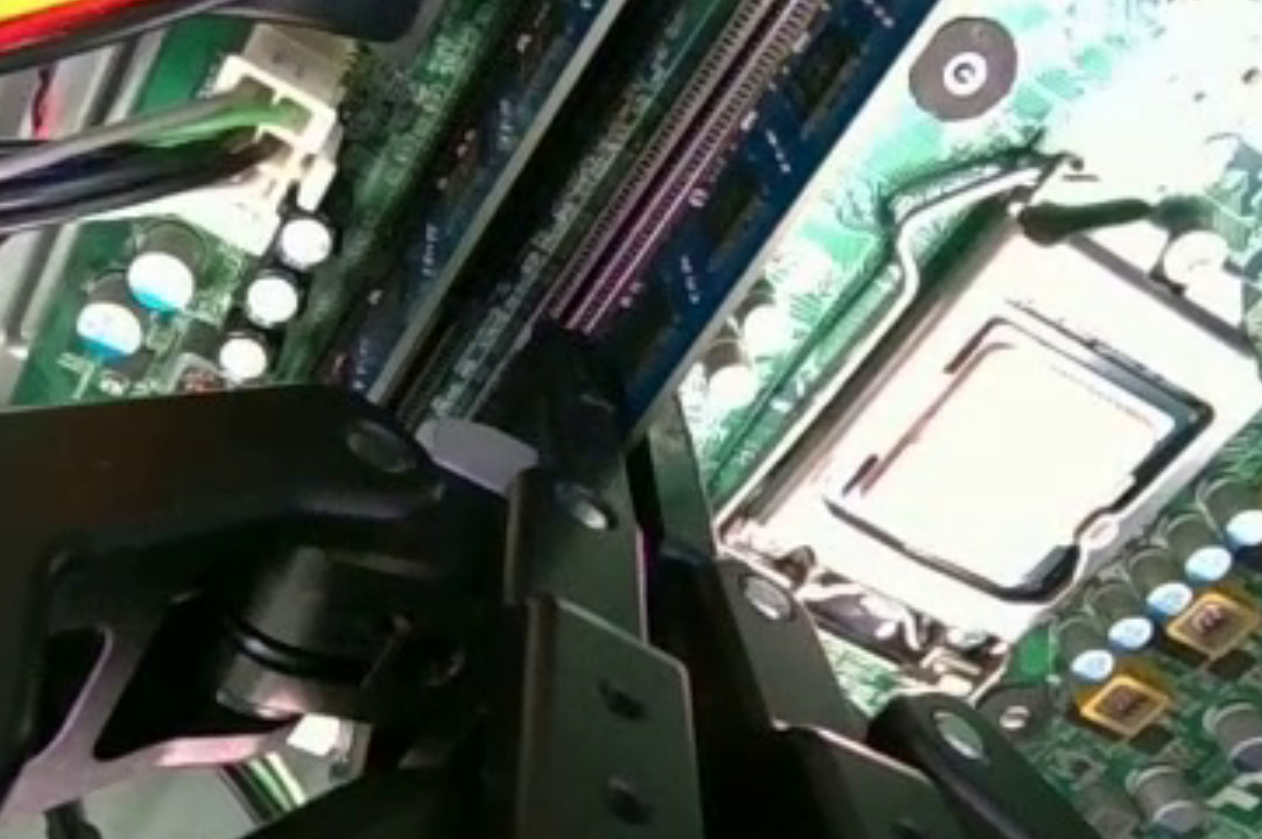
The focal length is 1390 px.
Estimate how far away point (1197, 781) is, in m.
0.226
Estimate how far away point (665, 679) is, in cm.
10.2
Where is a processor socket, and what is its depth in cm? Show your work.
Pixel: (1050, 393)
Endpoints: (865, 589), (1159, 285)
Span in the image = √((1159 − 865)² + (589 − 285)²) = 423 px
Physical span ≈ 5.5 cm
Depth = focal length × physical span / span in the image = 1390 × 5.5 / 423 = 18.1 cm
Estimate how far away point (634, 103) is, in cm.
15.3
